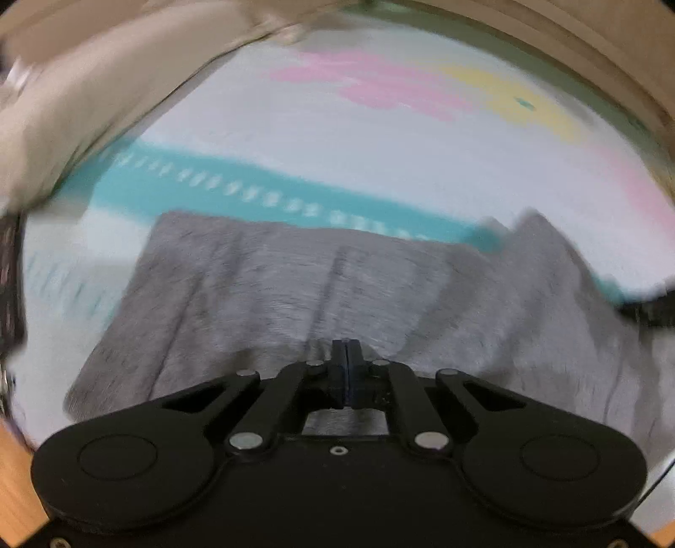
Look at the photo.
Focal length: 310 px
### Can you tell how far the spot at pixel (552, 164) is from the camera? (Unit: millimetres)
About 337 mm from the camera.

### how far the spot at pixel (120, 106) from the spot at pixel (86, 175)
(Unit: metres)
Approximately 0.095 m.

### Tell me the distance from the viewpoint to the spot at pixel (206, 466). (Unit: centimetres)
I'd estimate 4.7 cm.

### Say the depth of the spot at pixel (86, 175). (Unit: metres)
It's roughly 0.251 m from the lens.

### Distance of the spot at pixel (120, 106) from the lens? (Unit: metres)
Approximately 0.260 m.

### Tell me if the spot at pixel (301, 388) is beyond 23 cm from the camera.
No.

